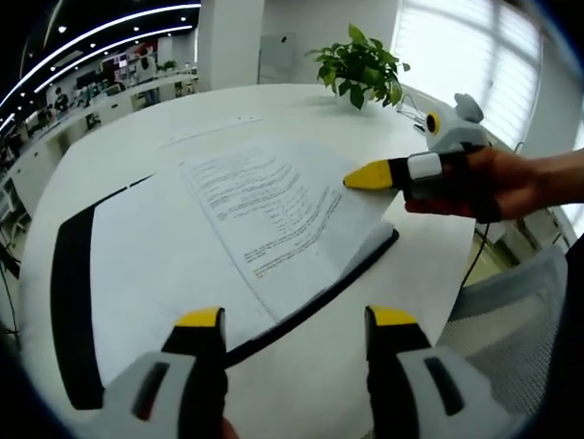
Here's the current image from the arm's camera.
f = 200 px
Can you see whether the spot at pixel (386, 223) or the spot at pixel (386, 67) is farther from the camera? the spot at pixel (386, 67)
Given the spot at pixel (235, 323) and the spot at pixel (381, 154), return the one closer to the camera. the spot at pixel (235, 323)
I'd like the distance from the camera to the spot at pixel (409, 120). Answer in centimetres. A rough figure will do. 85 cm
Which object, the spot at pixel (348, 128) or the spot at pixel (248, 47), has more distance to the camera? the spot at pixel (248, 47)
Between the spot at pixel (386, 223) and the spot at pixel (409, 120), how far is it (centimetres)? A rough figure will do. 95 cm
